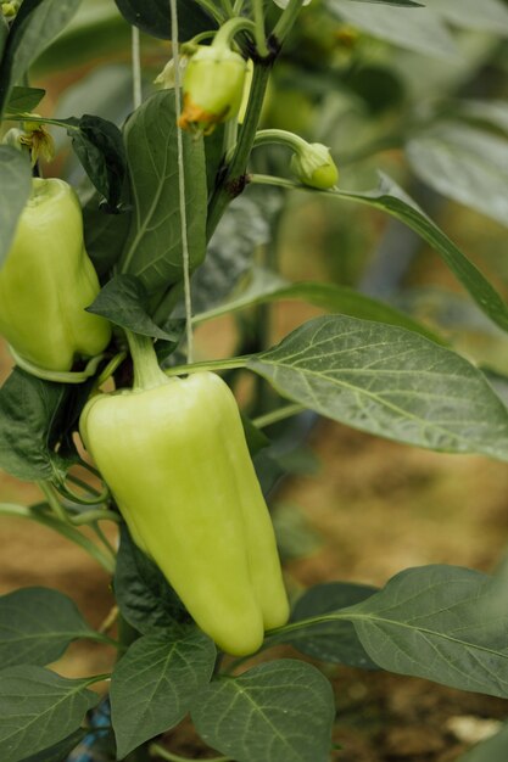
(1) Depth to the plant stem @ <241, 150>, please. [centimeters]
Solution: approximately 65.9 cm
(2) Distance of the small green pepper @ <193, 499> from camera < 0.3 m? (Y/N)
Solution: N
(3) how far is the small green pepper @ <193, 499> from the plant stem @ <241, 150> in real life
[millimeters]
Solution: approximately 147 mm
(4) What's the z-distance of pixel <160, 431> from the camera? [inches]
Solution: approximately 24.8 in
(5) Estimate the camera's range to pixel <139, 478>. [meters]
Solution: approximately 0.639 m
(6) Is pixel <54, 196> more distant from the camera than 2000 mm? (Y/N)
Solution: N
